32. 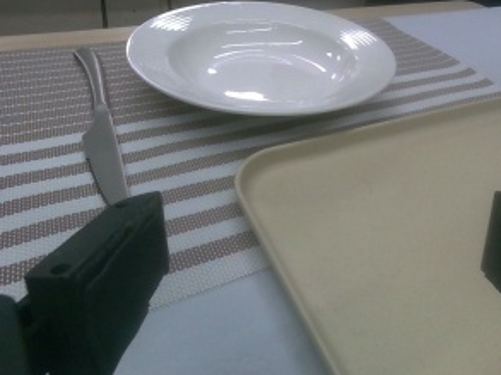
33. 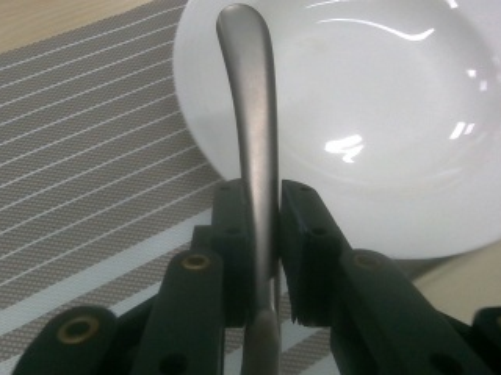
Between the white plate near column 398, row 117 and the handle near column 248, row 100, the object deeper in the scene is the white plate.
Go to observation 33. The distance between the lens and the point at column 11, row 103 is 190 mm.
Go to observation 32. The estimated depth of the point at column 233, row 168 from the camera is 240 mm.
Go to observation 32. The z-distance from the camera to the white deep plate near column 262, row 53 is 349 mm.
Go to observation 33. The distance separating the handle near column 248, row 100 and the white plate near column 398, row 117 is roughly 137 mm.
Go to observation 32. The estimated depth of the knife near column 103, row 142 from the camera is 251 mm.
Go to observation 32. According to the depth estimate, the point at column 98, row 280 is 67 mm from the camera.
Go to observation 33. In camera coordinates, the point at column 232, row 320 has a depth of 78 mm.
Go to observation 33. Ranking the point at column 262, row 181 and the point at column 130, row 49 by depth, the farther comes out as the point at column 130, row 49.
